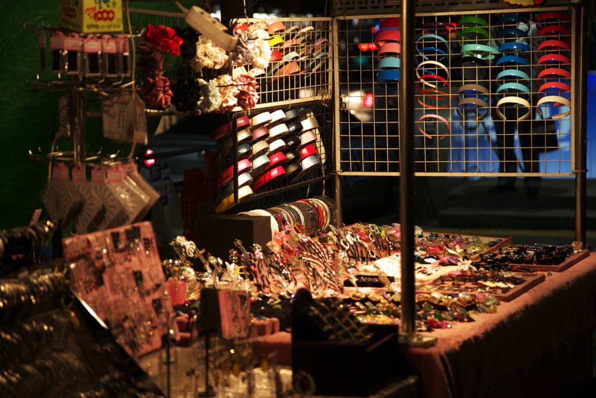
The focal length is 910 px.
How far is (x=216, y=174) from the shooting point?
220 inches

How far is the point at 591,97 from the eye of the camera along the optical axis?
44.4 feet

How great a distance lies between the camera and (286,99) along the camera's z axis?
17.0 ft

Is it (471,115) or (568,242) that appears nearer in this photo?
(568,242)

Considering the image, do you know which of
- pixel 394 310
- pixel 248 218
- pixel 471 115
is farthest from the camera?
pixel 471 115

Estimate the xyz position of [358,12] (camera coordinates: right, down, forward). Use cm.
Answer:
(35, -107, 524)

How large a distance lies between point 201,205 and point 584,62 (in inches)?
140

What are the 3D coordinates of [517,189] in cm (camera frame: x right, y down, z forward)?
(312, -13, 1295)

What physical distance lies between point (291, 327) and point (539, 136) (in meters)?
9.26

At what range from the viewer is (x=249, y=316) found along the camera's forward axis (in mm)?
3129

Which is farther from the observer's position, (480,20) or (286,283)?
(480,20)

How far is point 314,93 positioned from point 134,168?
2.35 meters

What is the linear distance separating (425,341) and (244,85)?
148 centimetres

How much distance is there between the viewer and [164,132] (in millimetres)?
11750

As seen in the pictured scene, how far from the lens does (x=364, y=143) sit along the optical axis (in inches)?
437

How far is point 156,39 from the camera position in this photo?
134 inches

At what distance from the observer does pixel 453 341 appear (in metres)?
3.12

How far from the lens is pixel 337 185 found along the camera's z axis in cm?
553

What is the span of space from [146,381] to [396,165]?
443 inches

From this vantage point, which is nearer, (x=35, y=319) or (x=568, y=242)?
(x=35, y=319)

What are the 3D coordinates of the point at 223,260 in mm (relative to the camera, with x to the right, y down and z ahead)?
(-351, 289, 4262)

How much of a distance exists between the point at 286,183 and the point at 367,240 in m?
0.63

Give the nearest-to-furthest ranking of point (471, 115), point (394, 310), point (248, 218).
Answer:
point (394, 310) < point (248, 218) < point (471, 115)
